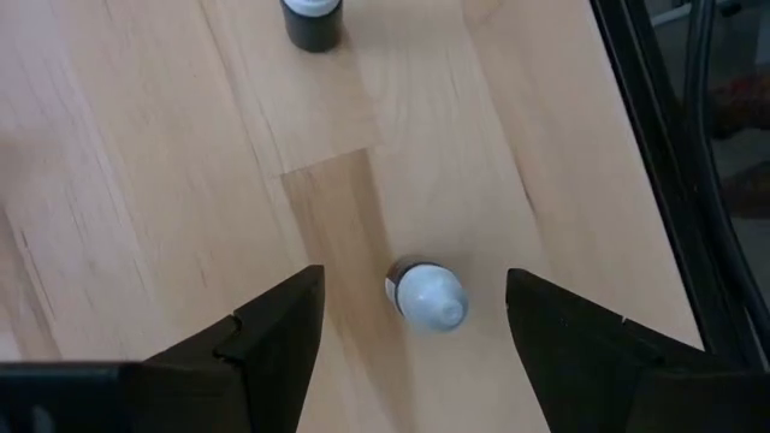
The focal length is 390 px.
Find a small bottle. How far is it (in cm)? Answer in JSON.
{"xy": [424, 288], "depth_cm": 10.1}
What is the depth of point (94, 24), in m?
0.126
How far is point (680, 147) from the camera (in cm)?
14.8
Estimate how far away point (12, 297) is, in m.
0.121
